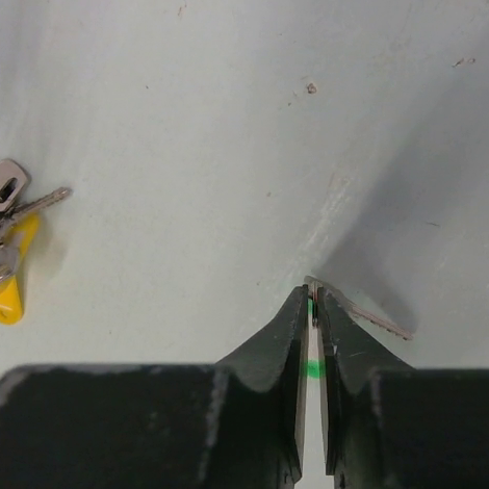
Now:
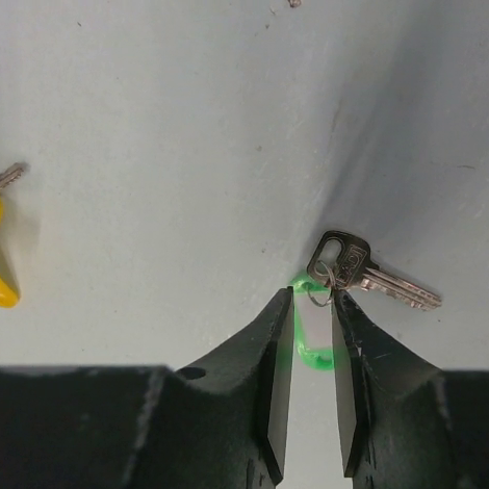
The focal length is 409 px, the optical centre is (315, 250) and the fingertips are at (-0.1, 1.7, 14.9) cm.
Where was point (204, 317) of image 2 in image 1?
[192, 343]
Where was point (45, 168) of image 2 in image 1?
[85, 193]
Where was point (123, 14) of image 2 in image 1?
[182, 83]
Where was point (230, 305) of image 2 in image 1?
[220, 333]
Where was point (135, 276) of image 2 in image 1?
[138, 298]
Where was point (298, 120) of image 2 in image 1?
[302, 175]
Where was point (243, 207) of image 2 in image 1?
[247, 243]
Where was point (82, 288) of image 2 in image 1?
[85, 308]
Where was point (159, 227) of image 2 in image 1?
[171, 254]
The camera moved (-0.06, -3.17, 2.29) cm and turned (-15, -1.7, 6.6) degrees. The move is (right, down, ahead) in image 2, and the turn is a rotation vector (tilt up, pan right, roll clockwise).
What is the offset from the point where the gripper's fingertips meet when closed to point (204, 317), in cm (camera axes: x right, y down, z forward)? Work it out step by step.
Same point in image 1: (192, 343)
Lens distortion: small
Without the rotation = (192, 343) rotated by (15, 1.7, -6.6) degrees = (213, 247)
Shift in y = 247 - 317 = -70 px
Pixels from centre = 247 - 250 = -3 px
Depth = (focal length * move down - pixels from centre * move ahead) / shift = (409 * (-3.17) - (-3) * 2.29) / (-70) = (-1296.53 - (-6.87)) / (-70) = -1289.66 / (-70) = 18.4 cm
Right of the camera = (x - centre x) * depth / focal length = (204 - 315) * 18.4 / 409 = -5.0 cm
Down from the camera = (y - centre y) * depth / focal length = (317 - 250) * 18.4 / 409 = 3.0 cm
From the fingertips = (right, down, depth) - fingertips = (-5.0, 3.0, 18.4) - (-0.1, 1.7, 14.9) = (-4.9, 1.3, 3.5) cm
Between the fingers? no
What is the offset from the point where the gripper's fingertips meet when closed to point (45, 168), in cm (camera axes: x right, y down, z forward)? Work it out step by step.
Same point in image 1: (85, 193)
Lens distortion: small
Without the rotation = (85, 193) rotated by (15, 1.7, -6.6) degrees = (75, 108)
Shift in y = 108 - 168 = -60 px
Pixels from centre = 108 - 250 = -142 px
Depth = (focal length * move down - pixels from centre * move ahead) / shift = (409 * (-3.17) - (-142) * 2.29) / (-60) = (-1296.53 - (-325.18)) / (-60) = -971.35 / (-60) = 16.2 cm
Right of the camera: about -10.9 cm
Down from the camera: about -3.3 cm
From the fingertips = (right, down, depth) - fingertips = (-10.9, -3.3, 16.2) - (-0.1, 1.7, 14.9) = (-10.8, -5.0, 1.3) cm
Between the fingers? no
